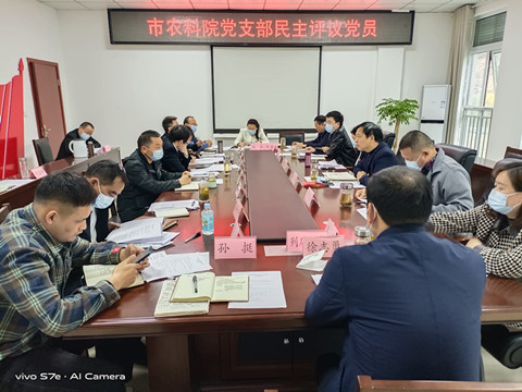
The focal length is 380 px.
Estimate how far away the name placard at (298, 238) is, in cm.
191.4
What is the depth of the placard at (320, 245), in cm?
184.9
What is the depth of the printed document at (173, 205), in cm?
266.7
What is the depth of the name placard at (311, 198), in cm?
272.9
